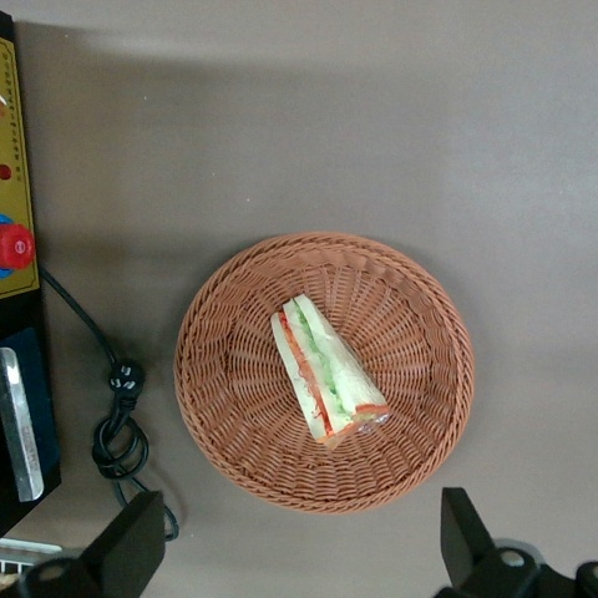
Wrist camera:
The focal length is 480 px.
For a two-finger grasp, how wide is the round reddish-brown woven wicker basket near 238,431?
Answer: 29.2 centimetres
